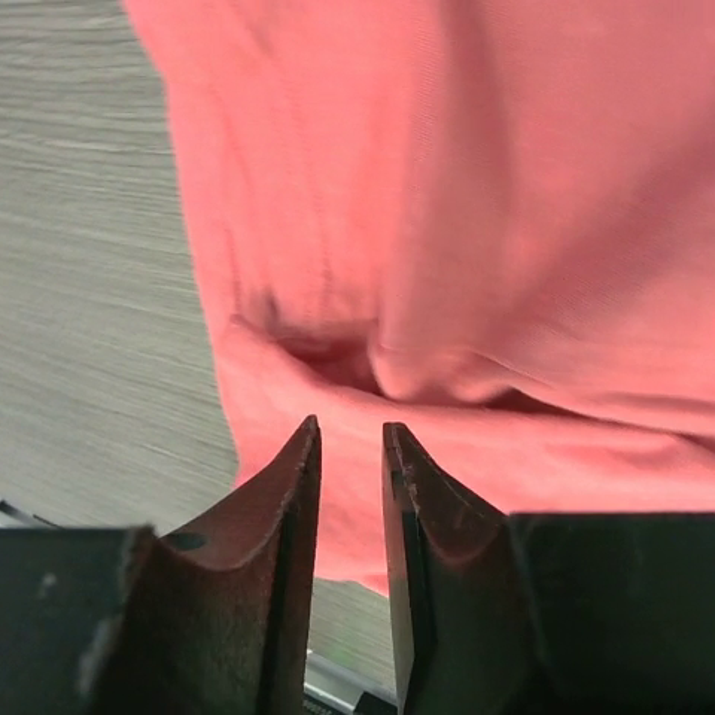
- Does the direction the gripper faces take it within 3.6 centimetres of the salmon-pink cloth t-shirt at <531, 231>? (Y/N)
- N
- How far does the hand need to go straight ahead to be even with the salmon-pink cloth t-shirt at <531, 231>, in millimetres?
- 36 millimetres from the fingertips.
